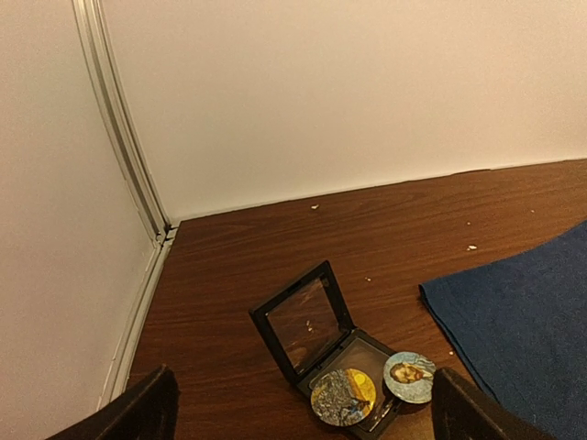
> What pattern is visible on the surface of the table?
The table surface displays a dark brown wood grain pattern.
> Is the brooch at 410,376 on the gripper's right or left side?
right
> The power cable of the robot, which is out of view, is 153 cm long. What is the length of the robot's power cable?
The robot's power cable is 153 cm long.
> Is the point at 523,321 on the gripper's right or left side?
right
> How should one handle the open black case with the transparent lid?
Gently, without straining the hinge.
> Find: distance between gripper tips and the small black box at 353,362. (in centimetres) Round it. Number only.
13
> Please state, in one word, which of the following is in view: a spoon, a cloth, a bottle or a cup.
Cloth
